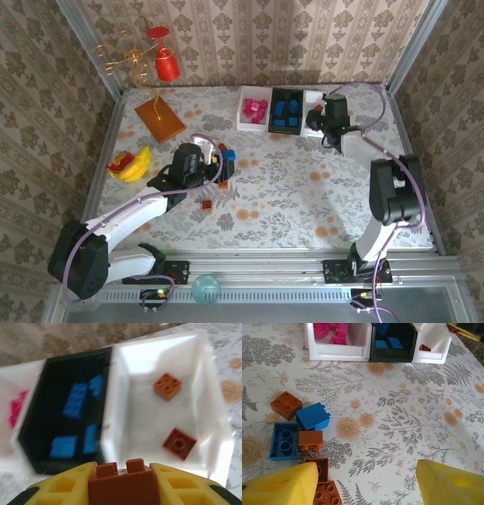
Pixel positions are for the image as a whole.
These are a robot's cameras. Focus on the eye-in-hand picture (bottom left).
### Tell which is farther away: the brown brick @ (122, 490) or the surface at (217, 378).
surface at (217, 378)

### how far past the surface at (145, 353) is the surface at (143, 390), depth-wise
[cm]
4.6

### Distance between the surface at (9, 470) and the brown brick @ (122, 490) please
[cm]
24.7

### Work out how far the surface at (118, 384) is from the surface at (223, 423). [cm]
12.1

